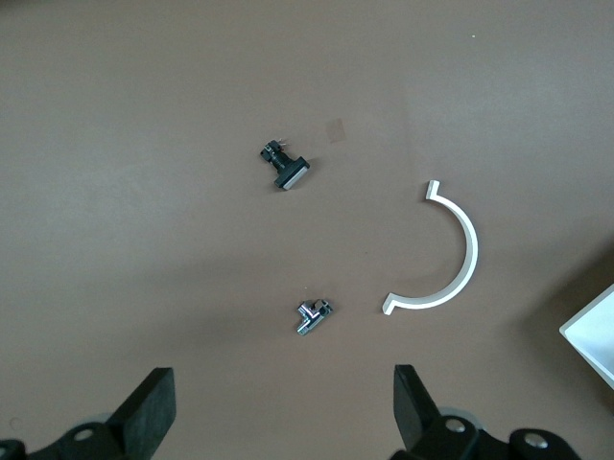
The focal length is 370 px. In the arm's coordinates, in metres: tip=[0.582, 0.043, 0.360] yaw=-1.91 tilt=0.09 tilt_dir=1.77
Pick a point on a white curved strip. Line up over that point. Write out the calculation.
White curved strip: pixel (472, 251)
Spot straight below the gripper: (323, 242)
Error right in the image ≈ 0.203 m
Error up in the image ≈ -0.011 m
Image right, in the arm's axes = (cos(yaw), sin(yaw)) = (cos(-1.91), sin(-1.91)) = (-0.333, -0.943)
Image up, in the arm's axes = (-sin(yaw), cos(yaw)) = (0.943, -0.333)
Move = error right * image right + error up * image up = 0.203 * (-0.333, -0.943) + (-0.011) * (0.943, -0.333) = (-0.078, -0.188) m
New position = tip + move = (0.582, 0.043) + (-0.078, -0.188) = (0.504, -0.145) m
Distance to move = sqrt((-0.078)^2 + (-0.188)^2) = 0.204 m
Lined up already (within 0.02 m)? 0.204 >= 0.02, so no
